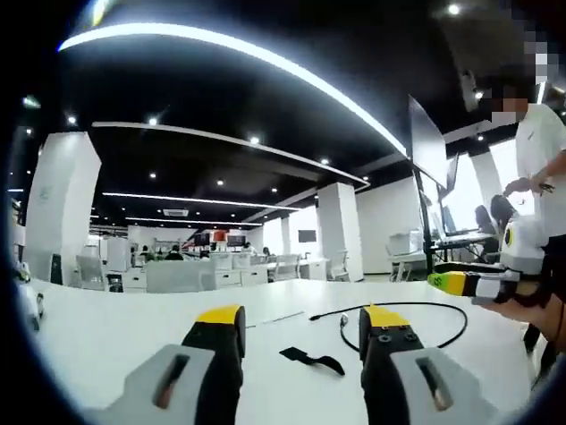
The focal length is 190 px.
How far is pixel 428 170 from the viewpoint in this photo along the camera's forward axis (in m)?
0.649

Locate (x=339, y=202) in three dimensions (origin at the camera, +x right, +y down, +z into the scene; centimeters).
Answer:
(134.4, -23.9, 438.0)

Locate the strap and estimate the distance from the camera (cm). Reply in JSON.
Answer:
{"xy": [312, 360], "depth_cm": 24.2}

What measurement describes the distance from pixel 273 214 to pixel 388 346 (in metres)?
6.318

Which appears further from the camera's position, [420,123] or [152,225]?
[152,225]

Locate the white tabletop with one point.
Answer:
(106, 337)

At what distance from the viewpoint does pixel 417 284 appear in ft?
1.871

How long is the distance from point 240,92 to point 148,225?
19.501 ft

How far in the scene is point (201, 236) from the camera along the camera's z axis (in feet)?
15.510

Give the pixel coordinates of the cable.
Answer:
(404, 303)

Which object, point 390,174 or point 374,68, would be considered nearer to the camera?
point 374,68

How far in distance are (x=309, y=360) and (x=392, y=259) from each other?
85.51 inches

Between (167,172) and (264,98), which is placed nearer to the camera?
(264,98)

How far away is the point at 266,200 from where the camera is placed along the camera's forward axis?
608.0cm

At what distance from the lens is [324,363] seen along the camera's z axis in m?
0.205

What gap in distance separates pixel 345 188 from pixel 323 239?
143.0 cm

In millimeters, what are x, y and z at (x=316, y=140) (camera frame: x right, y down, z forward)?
(584, -1301, 3221)

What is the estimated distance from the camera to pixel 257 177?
14.781ft

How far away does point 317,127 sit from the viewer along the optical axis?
287.1 cm

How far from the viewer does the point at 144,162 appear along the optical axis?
3.108 m
